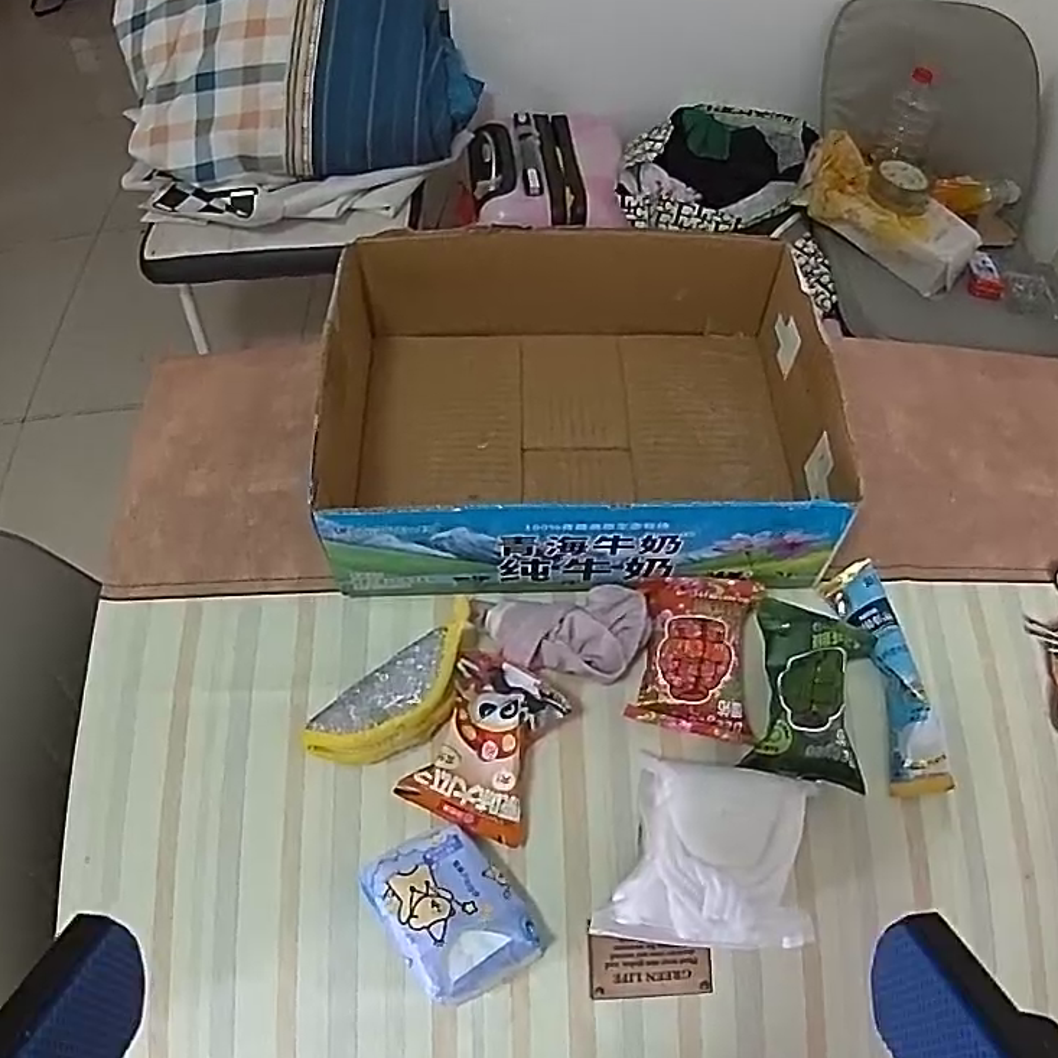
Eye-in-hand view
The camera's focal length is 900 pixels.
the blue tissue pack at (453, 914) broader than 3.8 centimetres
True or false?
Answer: true
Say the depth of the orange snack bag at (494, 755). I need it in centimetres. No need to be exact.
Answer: 52 centimetres
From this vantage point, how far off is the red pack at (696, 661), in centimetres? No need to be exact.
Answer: 54 centimetres
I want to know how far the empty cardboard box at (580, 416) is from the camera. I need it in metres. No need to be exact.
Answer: 0.64 metres
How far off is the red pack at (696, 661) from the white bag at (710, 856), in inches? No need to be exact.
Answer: 5 inches
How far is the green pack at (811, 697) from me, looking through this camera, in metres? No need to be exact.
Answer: 0.51 metres
